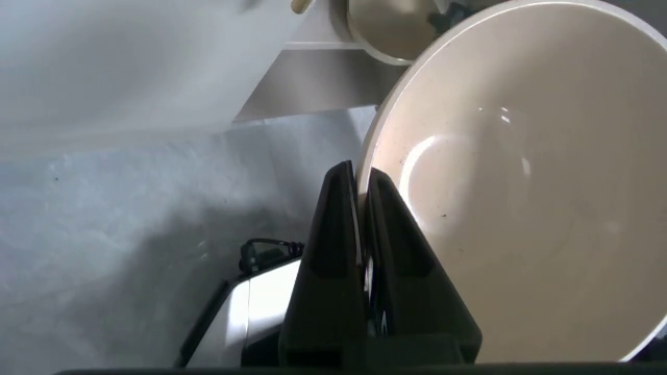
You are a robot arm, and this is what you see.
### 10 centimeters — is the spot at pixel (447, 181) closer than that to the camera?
No

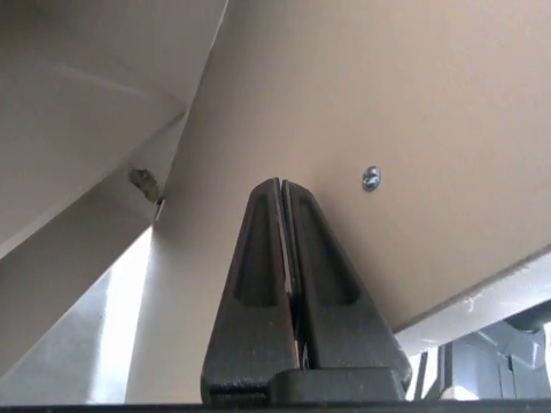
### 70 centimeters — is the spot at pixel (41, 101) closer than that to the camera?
Yes

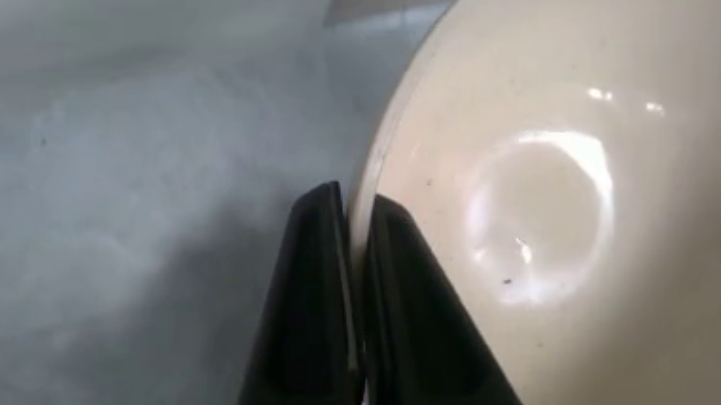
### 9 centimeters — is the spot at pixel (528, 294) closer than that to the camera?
No

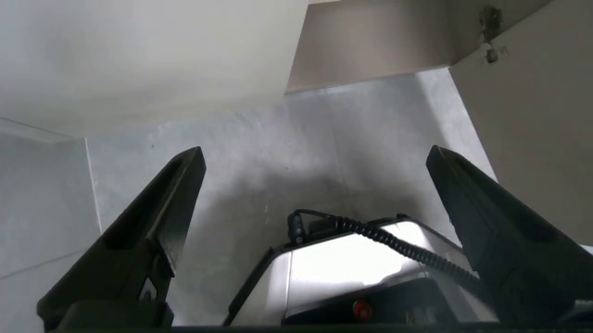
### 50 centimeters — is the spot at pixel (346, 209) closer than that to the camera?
No

